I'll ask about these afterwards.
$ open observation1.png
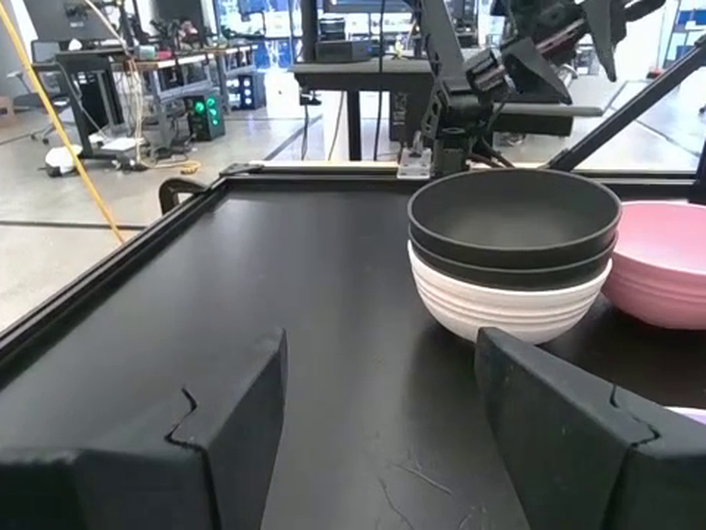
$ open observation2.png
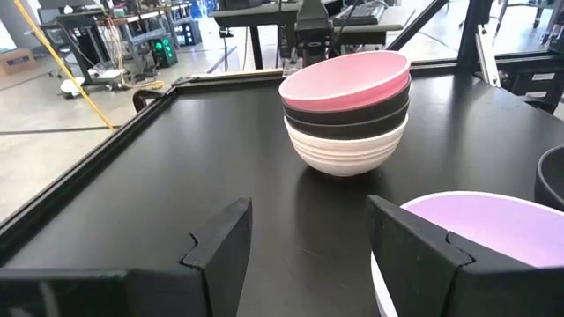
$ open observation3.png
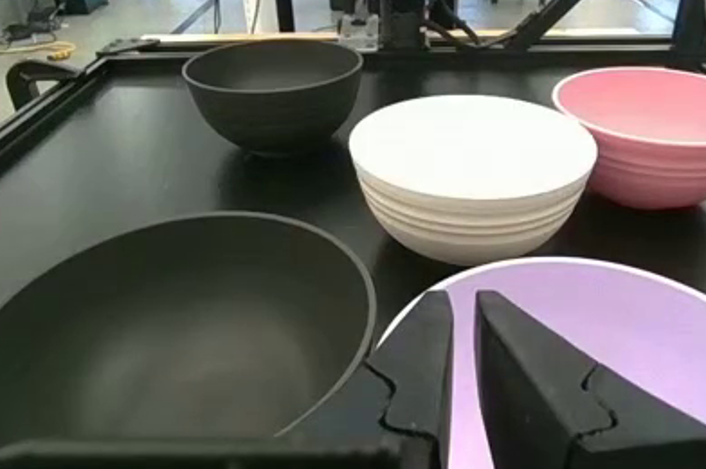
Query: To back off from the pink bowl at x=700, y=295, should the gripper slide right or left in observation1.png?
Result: left
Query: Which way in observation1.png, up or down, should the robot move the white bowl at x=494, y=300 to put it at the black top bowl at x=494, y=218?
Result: up
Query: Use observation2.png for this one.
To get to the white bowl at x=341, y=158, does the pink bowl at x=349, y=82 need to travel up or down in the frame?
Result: down
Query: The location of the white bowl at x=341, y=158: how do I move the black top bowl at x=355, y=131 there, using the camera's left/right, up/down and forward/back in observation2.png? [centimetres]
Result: 1.2 left, 2.7 down, 1.4 forward
